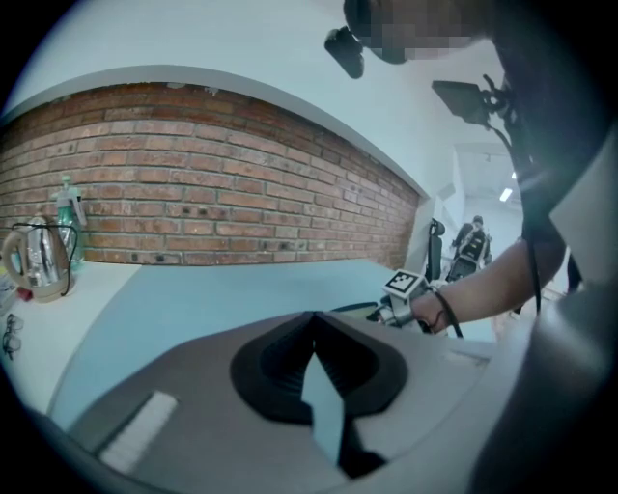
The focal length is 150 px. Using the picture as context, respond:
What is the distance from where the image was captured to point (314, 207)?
68.2 cm

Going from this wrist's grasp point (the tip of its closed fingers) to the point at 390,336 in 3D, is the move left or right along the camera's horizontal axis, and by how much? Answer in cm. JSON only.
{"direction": "right", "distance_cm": 3.6}

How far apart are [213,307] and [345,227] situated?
2.366 ft

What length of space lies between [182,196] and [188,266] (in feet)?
0.831

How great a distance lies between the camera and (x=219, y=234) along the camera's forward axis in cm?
49.0

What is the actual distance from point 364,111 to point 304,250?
2.425 ft

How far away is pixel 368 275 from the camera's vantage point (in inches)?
27.66

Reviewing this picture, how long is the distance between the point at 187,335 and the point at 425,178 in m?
1.705

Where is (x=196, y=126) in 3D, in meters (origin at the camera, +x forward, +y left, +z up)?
(0.343, 0.389, 0.396)

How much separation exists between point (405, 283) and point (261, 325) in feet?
0.873

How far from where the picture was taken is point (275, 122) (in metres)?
0.480

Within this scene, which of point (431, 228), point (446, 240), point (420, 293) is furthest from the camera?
point (446, 240)

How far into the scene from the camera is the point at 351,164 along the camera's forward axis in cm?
74.1

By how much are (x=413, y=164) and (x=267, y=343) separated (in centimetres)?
129.5

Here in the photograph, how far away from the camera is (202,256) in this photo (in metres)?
0.471

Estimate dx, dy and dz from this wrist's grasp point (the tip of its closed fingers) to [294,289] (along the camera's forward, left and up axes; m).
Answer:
(0.369, 0.063, -0.107)

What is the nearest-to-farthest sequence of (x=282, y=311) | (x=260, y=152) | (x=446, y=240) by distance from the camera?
(x=282, y=311) → (x=260, y=152) → (x=446, y=240)

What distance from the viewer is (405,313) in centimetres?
20.0

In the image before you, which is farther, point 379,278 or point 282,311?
point 379,278

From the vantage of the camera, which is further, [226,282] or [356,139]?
[356,139]

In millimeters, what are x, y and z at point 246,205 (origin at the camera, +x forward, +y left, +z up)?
(519, 240, 142)

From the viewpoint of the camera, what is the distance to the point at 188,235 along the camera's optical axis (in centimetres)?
43.0

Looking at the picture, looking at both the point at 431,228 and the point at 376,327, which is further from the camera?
the point at 431,228

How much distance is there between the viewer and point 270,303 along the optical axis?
389 millimetres

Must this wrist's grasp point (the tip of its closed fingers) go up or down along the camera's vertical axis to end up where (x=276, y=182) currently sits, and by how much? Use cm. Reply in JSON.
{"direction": "up", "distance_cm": 29.4}

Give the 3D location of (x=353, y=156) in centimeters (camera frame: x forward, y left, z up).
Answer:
(73.4, -24.3, 48.0)

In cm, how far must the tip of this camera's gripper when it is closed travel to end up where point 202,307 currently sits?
35.5
